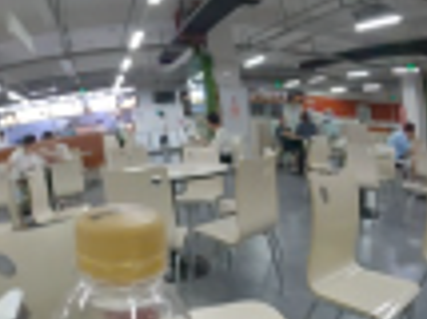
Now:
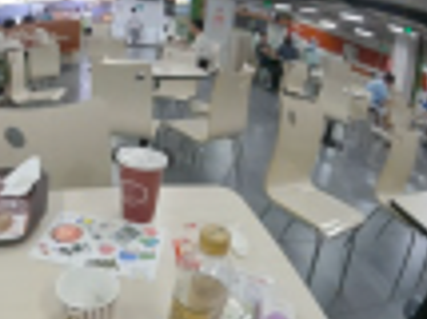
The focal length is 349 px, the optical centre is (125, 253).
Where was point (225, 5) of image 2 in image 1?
[238, 94]
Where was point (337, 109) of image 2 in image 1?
[366, 175]
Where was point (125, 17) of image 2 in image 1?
[146, 124]
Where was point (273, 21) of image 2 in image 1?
[287, 102]
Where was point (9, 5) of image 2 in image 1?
[33, 122]
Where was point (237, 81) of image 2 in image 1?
[260, 168]
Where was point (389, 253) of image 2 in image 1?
out of view
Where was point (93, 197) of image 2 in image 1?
out of view
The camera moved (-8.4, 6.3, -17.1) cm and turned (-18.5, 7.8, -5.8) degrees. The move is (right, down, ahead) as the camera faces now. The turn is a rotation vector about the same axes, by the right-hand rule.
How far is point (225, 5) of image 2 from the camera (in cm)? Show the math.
Match in image 1: (238, 94)
Lens distortion: too large to triangulate
Depth by eye ≈ 532.1 cm
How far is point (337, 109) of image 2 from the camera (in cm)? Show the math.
Match in image 1: (366, 175)
Lens distortion: too large to triangulate
Depth by eye ≈ 268.9 cm
